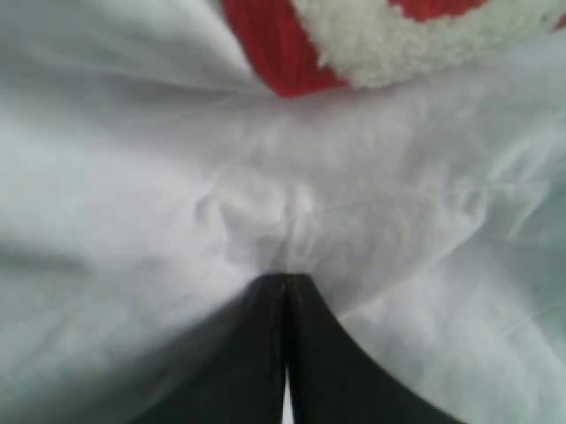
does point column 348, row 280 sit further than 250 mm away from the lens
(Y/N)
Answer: N
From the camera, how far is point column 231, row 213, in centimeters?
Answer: Maybe 10.7 cm.
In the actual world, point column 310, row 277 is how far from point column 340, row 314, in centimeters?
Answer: roughly 1.5 cm
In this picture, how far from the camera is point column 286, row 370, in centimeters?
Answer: 10.1 cm.
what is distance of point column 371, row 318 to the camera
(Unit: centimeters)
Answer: I'd say 12.2 cm.
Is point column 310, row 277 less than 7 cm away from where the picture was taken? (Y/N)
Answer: N
